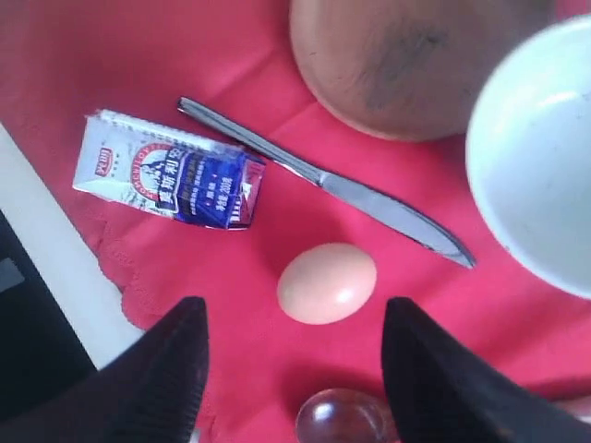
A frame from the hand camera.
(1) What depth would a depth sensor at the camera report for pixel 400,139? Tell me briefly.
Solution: Roughly 26.3 centimeters from the viewpoint.
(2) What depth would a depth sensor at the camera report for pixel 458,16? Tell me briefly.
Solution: Roughly 26.9 centimeters from the viewpoint.
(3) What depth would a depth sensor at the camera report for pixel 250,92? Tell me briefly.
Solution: Roughly 30.0 centimeters from the viewpoint.
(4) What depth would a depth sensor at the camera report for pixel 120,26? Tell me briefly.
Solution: Roughly 32.4 centimeters from the viewpoint.
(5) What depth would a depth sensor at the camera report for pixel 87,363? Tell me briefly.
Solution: Roughly 30.9 centimeters from the viewpoint.
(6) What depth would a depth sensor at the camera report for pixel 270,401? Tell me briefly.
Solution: Roughly 28.1 centimeters from the viewpoint.
